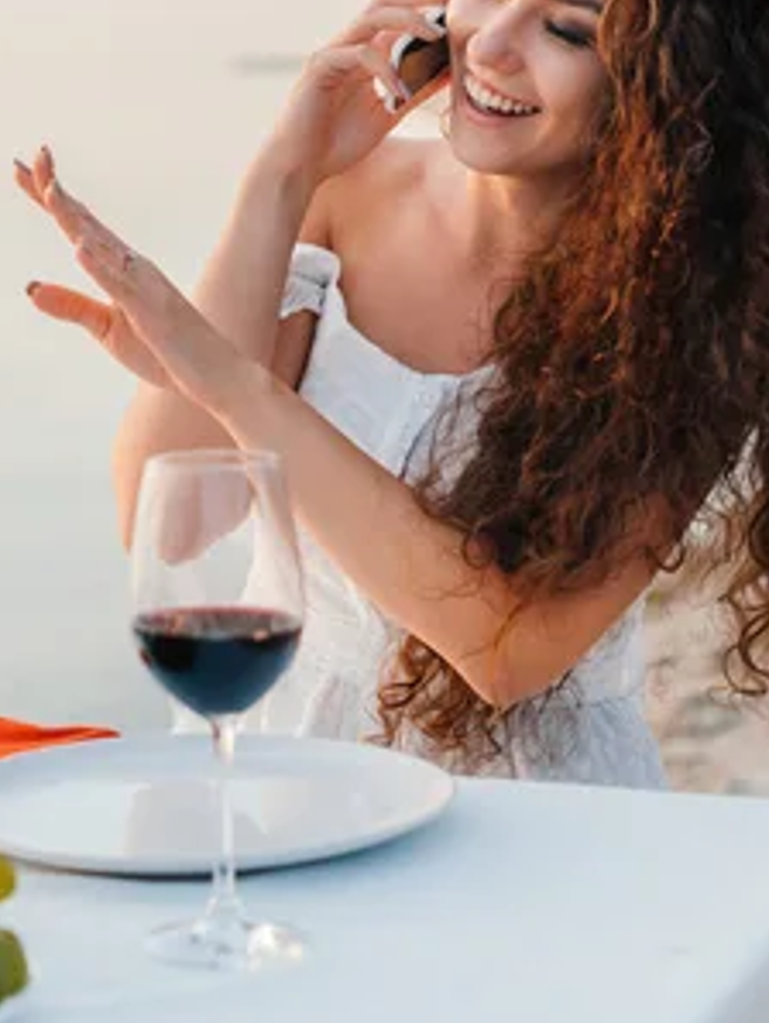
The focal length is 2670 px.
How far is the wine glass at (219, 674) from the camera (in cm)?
148.5
